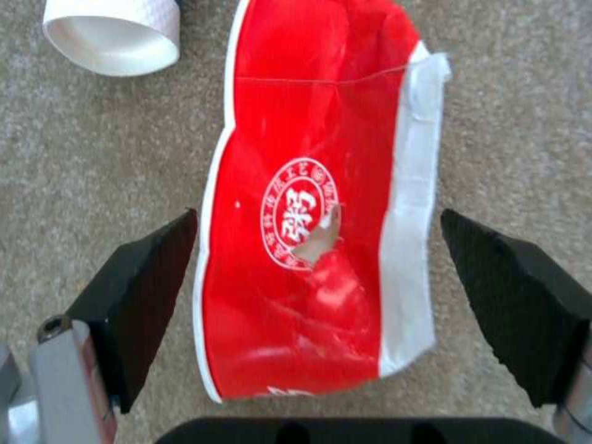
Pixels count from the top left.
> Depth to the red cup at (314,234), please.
130 mm
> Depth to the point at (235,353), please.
142 mm
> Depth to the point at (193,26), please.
181 mm
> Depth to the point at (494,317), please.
94 mm
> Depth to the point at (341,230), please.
127 mm
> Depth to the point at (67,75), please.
185 mm
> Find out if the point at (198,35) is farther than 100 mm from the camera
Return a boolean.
true
